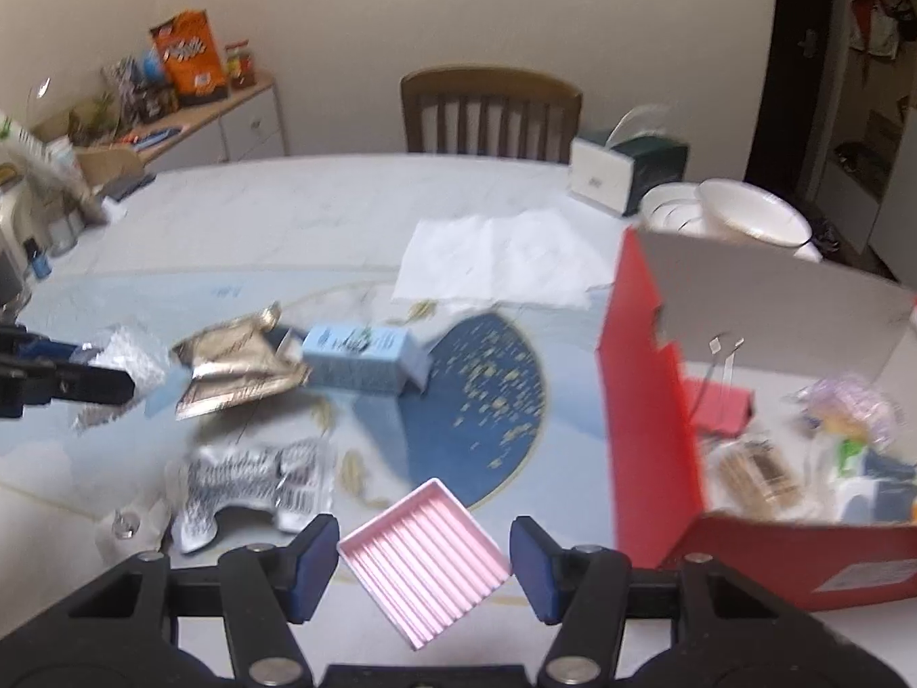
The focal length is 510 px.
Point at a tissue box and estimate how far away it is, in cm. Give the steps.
Location: (349, 357)
Endpoints: (303, 353), (429, 363)
Size in the image = √((429 − 303)² + (363 − 353)²) = 126 px
Real size ≈ 8.8 cm
Depth = focal length × real size / size in the image = 510 × 8.8 / 126 = 35.6 cm
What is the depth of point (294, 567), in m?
0.099
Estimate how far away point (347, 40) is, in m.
1.030
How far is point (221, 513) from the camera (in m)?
0.290
